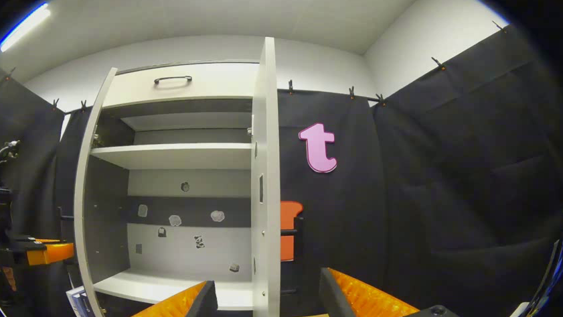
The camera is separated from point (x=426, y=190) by 43.3 cm.
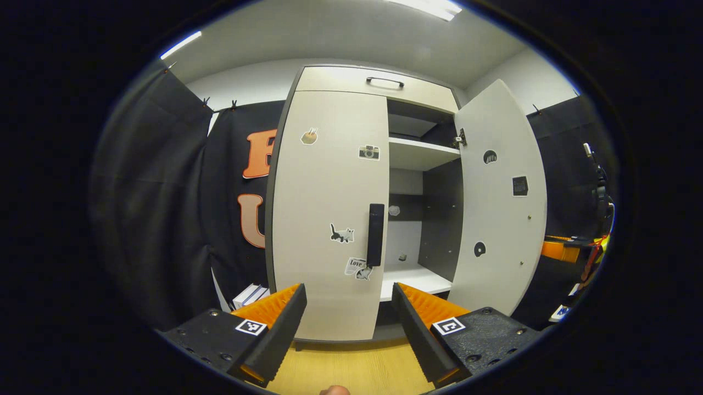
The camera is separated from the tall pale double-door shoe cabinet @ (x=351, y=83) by 39.6 cm.
